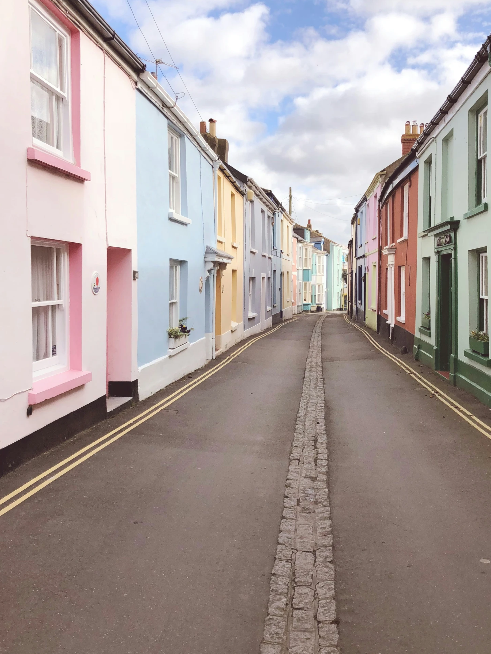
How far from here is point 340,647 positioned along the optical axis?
11.1 ft

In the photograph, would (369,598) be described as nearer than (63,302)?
Yes

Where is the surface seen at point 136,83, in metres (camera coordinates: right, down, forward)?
(-1.96, -4.40, 9.80)

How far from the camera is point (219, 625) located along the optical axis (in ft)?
11.7

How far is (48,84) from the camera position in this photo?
7.05 m

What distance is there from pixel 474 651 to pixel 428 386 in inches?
345

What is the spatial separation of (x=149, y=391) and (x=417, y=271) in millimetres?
8639

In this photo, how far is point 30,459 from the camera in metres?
6.62

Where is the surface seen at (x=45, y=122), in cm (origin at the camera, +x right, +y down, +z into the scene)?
(-263, -270, 720)

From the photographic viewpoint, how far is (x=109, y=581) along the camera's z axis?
4.07m

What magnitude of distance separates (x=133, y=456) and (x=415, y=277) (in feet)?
37.2

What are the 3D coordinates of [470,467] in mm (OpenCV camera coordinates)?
(2717, 1697, 6665)

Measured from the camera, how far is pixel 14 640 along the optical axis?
3396mm

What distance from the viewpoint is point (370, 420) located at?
8.96 meters

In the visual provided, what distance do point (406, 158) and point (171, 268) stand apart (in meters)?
8.43

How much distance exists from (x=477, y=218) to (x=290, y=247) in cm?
3246

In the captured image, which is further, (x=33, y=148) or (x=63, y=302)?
(x=63, y=302)

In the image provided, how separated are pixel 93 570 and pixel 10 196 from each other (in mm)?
4004

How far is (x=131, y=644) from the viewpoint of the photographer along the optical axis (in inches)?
133

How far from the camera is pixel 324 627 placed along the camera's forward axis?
360 cm

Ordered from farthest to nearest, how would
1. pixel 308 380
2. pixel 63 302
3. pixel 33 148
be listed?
pixel 308 380 → pixel 63 302 → pixel 33 148

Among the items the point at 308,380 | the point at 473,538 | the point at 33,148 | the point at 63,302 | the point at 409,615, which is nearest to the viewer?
the point at 409,615

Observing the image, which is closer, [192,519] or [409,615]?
[409,615]
